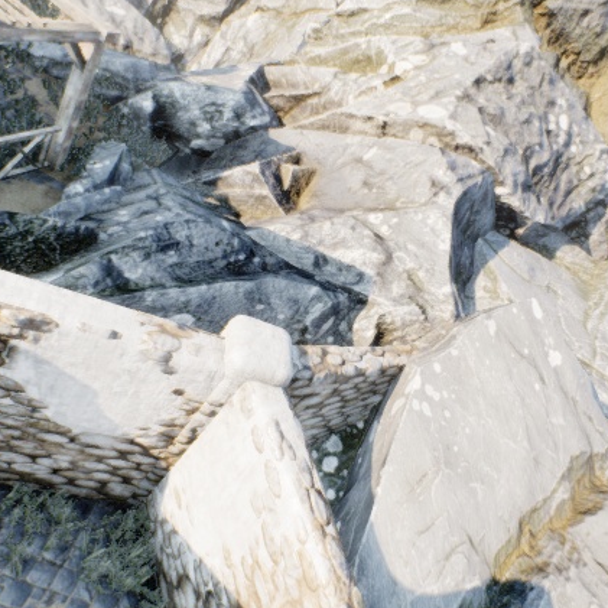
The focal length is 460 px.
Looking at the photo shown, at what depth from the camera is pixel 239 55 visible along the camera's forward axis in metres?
23.5

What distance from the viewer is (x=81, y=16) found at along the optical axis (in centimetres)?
826

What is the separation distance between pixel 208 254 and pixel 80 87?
4.13 m

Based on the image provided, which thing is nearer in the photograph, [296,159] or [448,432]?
[448,432]

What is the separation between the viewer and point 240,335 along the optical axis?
478 cm

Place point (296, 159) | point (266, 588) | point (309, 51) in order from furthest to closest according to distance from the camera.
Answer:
point (309, 51) > point (296, 159) > point (266, 588)

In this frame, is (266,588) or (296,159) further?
(296,159)

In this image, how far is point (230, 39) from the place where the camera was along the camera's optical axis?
948 inches

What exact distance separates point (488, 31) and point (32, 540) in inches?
813

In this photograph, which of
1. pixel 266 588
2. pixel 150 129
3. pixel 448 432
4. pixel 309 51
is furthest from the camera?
pixel 309 51

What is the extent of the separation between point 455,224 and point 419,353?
14.6 ft

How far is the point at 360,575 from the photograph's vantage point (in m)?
4.56

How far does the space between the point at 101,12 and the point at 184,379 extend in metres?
15.6

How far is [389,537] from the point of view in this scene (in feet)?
15.8

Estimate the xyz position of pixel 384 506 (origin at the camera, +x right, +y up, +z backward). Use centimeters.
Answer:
(90, -222, -498)

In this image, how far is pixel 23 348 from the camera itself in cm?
430

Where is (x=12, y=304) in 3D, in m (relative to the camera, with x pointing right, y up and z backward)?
(-2.35, 0.00, -4.02)

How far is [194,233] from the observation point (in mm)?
7877

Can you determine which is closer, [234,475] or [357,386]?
[234,475]

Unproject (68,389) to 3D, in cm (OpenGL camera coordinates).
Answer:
(-224, -83, -468)

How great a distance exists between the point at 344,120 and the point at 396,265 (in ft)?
18.8

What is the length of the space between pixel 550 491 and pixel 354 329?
3.80 m

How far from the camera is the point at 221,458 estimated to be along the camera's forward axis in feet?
16.3
